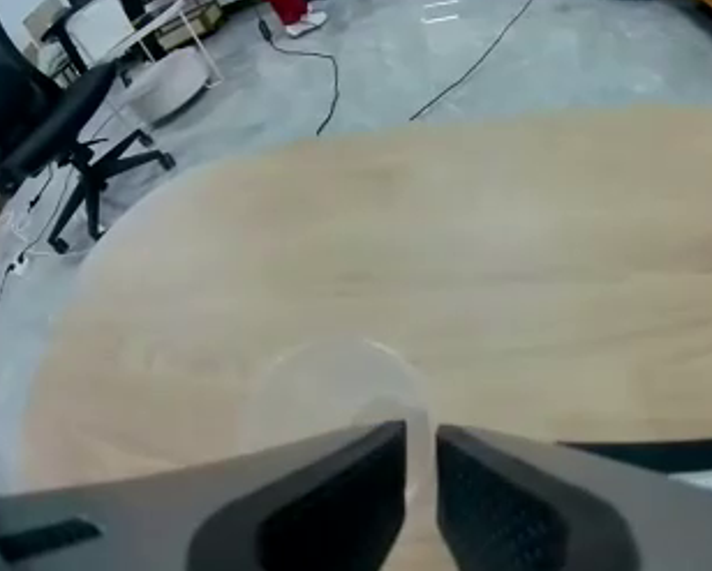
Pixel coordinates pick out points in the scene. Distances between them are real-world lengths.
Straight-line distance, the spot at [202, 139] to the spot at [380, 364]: 153 cm.
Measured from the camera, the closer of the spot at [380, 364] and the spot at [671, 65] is the spot at [380, 364].
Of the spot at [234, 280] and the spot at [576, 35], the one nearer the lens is the spot at [234, 280].
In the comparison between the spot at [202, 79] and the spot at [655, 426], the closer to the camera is the spot at [655, 426].
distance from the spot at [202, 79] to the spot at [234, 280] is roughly 183 cm
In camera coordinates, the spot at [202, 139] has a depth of 139 cm.
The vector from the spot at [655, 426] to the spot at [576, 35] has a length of 148 cm.
